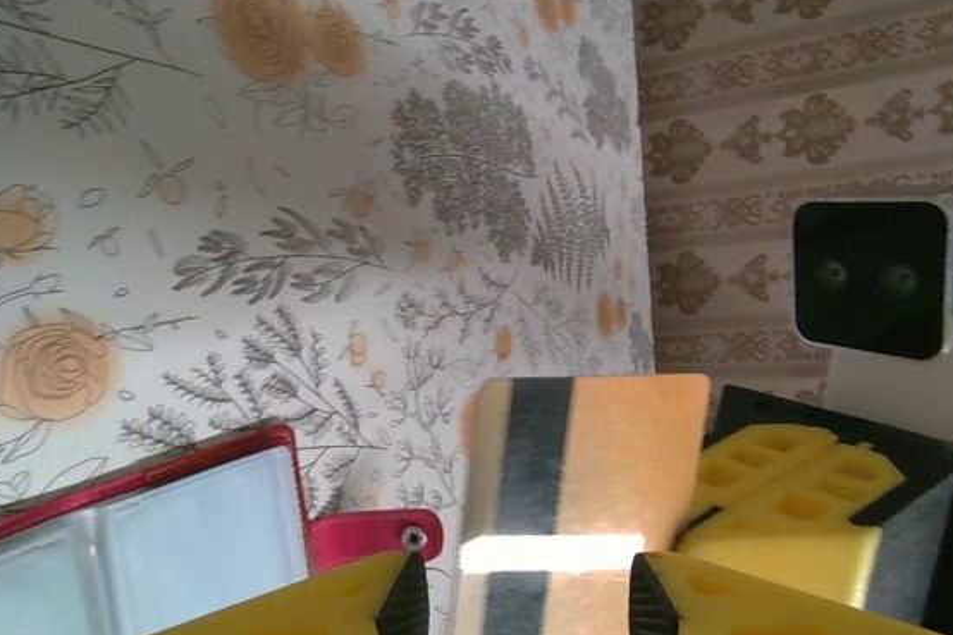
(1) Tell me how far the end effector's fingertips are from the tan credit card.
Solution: 0.022 meters
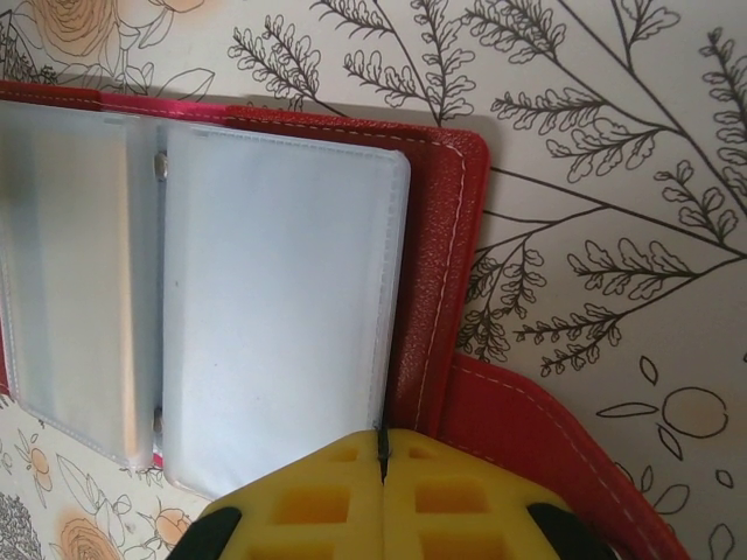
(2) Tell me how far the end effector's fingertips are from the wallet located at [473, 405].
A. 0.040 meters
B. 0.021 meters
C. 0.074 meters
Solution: B
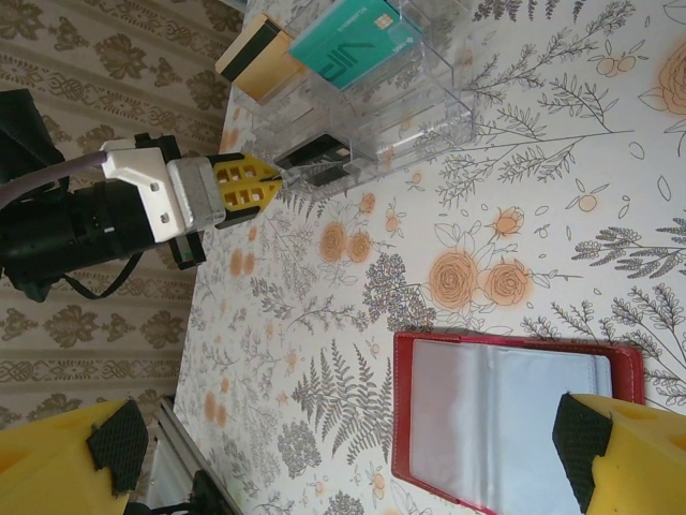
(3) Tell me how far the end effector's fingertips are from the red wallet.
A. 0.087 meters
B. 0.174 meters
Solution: B
